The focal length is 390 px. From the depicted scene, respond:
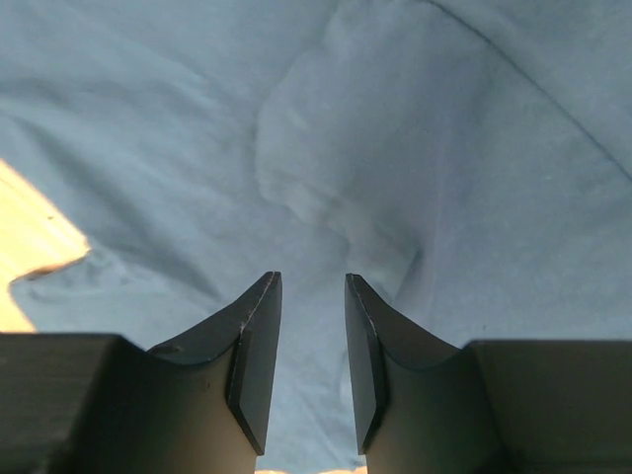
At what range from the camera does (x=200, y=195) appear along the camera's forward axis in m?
0.207

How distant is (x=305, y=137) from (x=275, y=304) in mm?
90

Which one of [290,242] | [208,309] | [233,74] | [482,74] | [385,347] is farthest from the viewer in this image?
[208,309]

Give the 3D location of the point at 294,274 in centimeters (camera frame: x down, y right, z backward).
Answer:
(2.1, -1.3, -21.4)

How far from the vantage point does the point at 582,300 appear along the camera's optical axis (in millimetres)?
187

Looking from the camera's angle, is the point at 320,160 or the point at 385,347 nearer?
the point at 385,347

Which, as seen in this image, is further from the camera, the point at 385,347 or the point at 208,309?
the point at 208,309

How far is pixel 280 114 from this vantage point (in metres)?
0.181

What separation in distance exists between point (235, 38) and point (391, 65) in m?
0.071

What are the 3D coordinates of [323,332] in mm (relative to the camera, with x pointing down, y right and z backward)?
(56, 3, -226)

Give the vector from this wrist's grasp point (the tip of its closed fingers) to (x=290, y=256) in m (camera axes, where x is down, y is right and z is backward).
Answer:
(-0.007, -0.012, -0.061)

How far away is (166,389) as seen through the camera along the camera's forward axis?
0.047 meters

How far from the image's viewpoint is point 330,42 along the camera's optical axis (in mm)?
165

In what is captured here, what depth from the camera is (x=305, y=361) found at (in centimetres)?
23.7

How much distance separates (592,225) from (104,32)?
0.804ft

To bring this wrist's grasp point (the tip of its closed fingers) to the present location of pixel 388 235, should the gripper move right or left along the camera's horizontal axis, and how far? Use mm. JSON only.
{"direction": "right", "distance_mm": 38}

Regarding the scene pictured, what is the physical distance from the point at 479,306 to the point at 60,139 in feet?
0.798

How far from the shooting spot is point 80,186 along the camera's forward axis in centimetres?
22.1

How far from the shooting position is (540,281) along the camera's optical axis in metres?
0.187

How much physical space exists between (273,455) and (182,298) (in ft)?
0.448

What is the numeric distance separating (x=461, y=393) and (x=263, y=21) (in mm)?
173

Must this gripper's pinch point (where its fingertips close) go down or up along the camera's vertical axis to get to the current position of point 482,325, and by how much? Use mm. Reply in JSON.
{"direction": "down", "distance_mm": 29}

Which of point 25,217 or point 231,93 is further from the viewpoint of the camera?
point 25,217

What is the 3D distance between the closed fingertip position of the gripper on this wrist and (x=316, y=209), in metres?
0.057

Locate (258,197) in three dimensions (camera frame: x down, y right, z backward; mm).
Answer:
(-20, -31, -200)

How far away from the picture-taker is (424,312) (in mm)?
207

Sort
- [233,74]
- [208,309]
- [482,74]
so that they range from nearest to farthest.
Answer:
1. [482,74]
2. [233,74]
3. [208,309]
